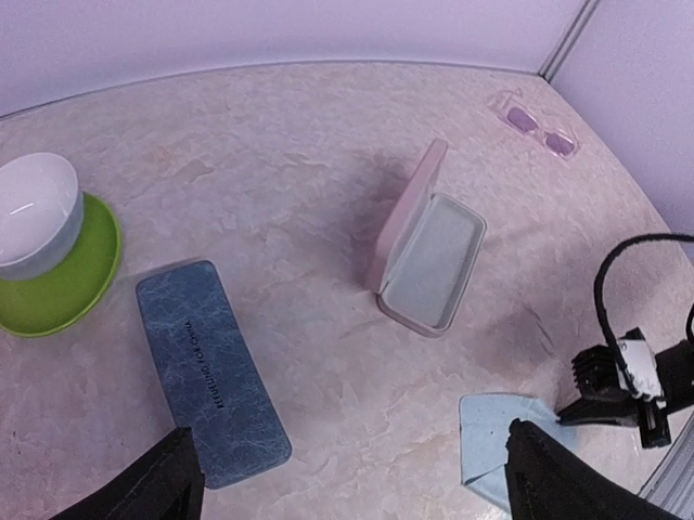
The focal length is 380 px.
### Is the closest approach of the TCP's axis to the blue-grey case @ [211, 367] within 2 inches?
No

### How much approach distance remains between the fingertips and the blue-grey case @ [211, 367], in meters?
0.122 meters

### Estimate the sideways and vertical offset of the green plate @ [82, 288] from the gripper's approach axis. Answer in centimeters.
Left: 22.4 centimeters, then down: 5.3 centimeters

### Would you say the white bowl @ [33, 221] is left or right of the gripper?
Left

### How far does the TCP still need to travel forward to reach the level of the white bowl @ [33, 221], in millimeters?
195 millimeters

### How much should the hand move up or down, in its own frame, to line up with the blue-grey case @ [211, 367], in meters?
Down: 0.083 meters

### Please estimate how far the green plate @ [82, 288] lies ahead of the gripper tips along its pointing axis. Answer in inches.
6.7 inches

